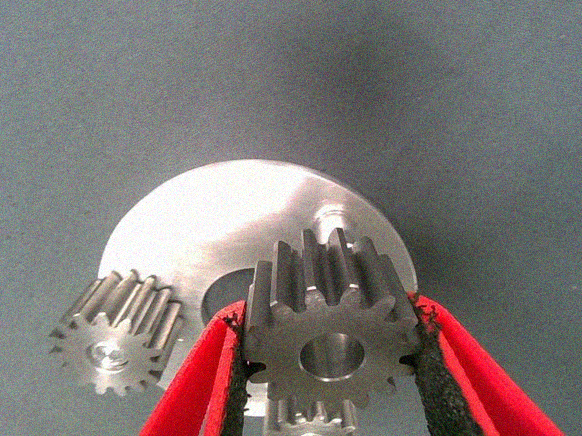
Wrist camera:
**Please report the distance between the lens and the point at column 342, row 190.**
5.2 inches

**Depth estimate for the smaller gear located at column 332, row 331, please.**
3.0 inches

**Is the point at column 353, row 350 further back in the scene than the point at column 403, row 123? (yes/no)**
No

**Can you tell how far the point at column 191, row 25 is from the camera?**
4.4 inches

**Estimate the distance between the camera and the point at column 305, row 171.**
5.0 inches

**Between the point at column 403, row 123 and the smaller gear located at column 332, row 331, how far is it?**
3.2 inches

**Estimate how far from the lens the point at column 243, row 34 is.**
4.5 inches

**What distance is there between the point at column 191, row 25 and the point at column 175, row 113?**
1.1 inches

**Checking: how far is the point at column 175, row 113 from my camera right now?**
4.8 inches

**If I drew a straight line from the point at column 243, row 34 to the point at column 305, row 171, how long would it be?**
2.0 inches

